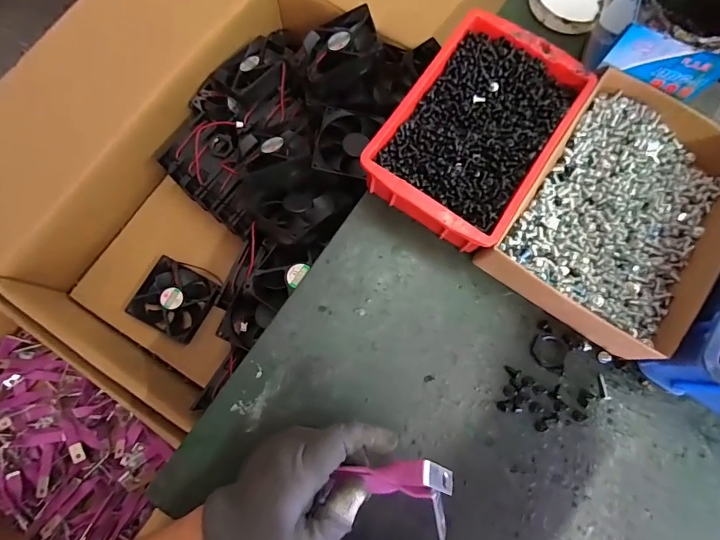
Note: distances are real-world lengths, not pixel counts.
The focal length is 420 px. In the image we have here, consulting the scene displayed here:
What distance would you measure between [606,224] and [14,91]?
744mm

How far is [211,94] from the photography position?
23.32 inches

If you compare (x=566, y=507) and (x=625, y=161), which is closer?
(x=566, y=507)

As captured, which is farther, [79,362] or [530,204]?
[79,362]

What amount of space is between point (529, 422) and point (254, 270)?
12.30 inches

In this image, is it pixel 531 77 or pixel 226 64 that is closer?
pixel 531 77

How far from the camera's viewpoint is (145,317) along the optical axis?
0.57 meters

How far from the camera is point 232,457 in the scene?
1.126 feet

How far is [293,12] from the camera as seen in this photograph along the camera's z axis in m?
0.65

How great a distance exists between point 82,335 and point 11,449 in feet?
0.81

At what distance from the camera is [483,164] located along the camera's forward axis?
36.5 cm

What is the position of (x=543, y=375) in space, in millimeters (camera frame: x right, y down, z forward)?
(163, 93, 369)

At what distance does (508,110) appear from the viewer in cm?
37.6

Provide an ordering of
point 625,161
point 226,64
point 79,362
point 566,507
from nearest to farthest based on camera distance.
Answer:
point 566,507
point 625,161
point 79,362
point 226,64

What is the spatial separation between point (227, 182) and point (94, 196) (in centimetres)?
17.6

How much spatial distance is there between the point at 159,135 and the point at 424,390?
19.65 inches

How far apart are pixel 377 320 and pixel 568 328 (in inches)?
6.86

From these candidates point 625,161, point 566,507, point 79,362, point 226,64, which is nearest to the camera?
point 566,507

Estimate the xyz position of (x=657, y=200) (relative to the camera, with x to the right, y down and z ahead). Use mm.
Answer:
(281, -66, 394)

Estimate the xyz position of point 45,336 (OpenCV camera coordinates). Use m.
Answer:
(-0.368, 0.078, 0.488)

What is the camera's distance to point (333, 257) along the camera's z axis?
38.9 centimetres

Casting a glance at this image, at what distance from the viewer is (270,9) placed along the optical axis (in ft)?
2.06

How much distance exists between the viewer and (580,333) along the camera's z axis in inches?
14.91
